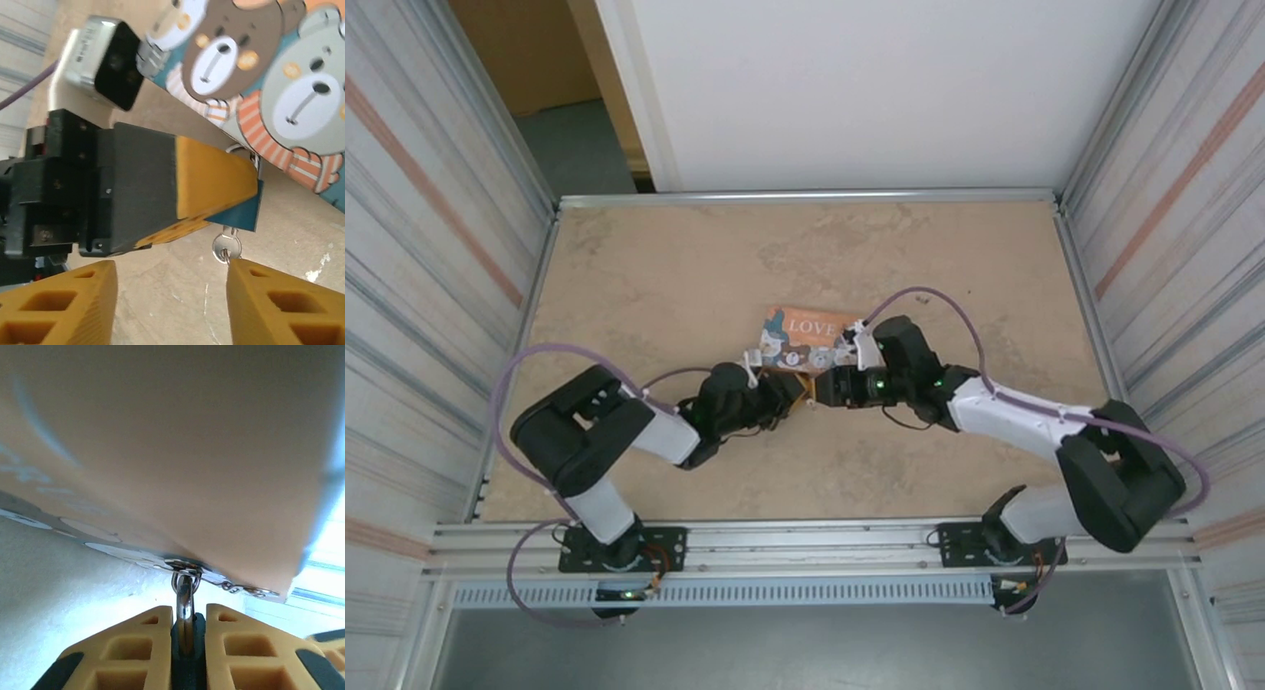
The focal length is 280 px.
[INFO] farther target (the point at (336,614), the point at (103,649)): The point at (336,614)
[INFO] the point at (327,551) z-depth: 626 mm
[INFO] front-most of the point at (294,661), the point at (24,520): The point at (294,661)
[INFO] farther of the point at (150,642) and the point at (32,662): The point at (32,662)
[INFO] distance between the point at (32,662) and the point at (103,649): 46 mm
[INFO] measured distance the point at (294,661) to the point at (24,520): 80 mm
